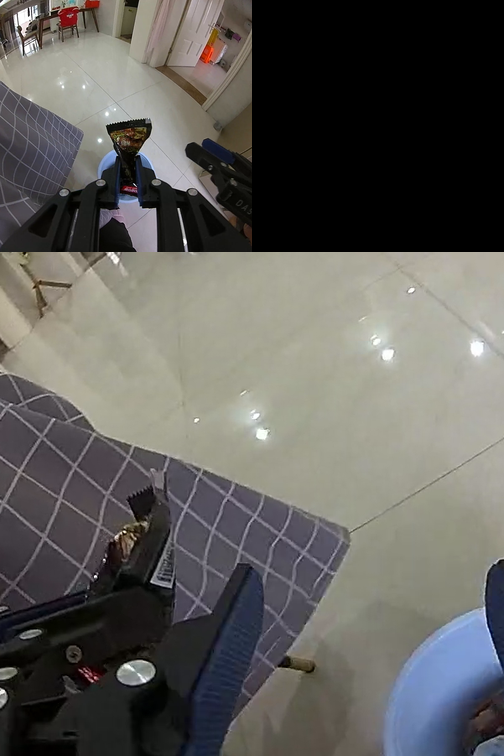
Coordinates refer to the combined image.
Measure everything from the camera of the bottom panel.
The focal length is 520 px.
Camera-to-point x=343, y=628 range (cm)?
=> about 86.7 cm
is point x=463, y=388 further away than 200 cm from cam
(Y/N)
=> N
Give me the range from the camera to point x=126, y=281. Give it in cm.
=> about 301.3 cm
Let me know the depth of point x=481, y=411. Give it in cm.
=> about 94.6 cm
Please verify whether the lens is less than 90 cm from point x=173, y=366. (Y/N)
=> N
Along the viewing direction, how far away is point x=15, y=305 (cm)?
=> about 373.7 cm
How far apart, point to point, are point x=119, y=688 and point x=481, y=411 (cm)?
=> about 100.9 cm
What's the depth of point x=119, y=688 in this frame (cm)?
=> about 8.3 cm
